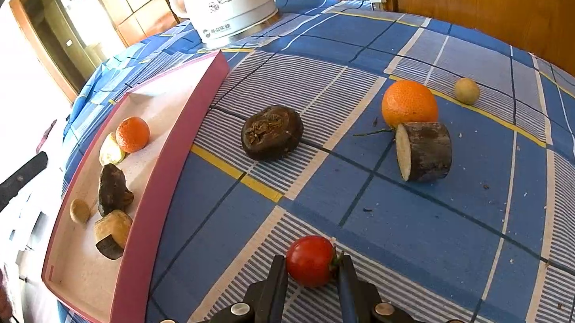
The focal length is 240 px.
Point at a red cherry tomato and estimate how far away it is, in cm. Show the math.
Position in the image: (311, 260)
Opposite edges: (311, 235), (311, 288)
Span in the image = 288 - 235 = 53 px
Actual span: about 2.6 cm
Depth = focal length * actual span / span in the image = 240 * 2.6 / 53 = 11.8 cm
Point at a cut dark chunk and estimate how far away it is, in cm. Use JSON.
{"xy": [426, 151], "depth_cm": 12.0}
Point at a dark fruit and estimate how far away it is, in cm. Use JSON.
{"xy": [114, 190], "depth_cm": 14.8}
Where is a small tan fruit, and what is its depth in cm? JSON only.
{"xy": [467, 90], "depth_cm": 16.1}
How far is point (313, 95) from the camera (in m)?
0.20
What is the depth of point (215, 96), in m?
0.23
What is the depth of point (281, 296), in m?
0.10
